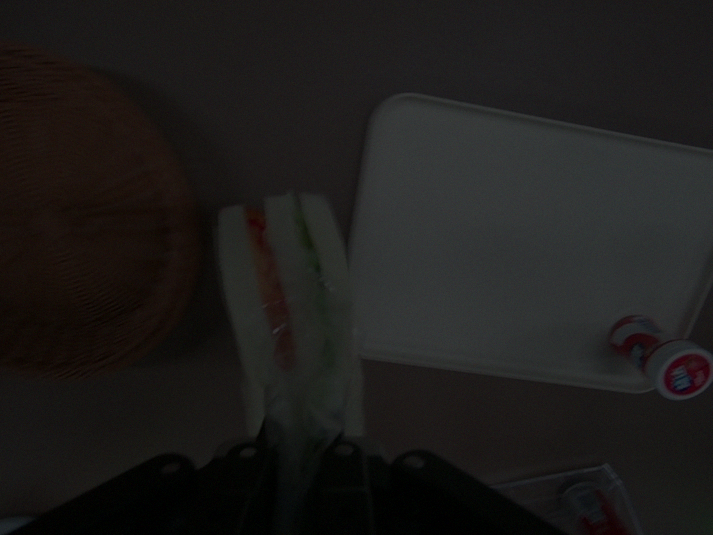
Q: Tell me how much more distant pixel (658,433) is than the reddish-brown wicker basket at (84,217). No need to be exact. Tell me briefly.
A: About 11 centimeters.
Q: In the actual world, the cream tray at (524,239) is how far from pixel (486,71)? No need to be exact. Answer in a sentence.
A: That's roughly 16 centimeters.
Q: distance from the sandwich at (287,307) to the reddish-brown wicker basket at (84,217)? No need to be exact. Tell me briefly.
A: About 35 centimeters, straight-line.
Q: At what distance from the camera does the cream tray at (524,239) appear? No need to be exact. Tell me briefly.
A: Roughly 44 centimeters.
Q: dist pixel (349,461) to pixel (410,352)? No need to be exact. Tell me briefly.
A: About 37 centimeters apart.
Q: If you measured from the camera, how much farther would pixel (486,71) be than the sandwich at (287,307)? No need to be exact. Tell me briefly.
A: Around 24 centimeters, I think.
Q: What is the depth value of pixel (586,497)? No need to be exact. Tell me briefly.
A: Somewhere near 53 centimeters.
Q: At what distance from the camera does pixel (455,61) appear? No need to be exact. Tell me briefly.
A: Roughly 38 centimeters.
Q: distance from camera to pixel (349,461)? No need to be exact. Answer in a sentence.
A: The camera is 11 centimeters from pixel (349,461).
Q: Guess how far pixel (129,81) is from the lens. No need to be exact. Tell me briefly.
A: About 38 centimeters from the camera.
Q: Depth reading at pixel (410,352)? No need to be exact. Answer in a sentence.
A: I'd say 47 centimeters.
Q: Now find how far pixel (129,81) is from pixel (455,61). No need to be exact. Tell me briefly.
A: Somewhere around 29 centimeters.
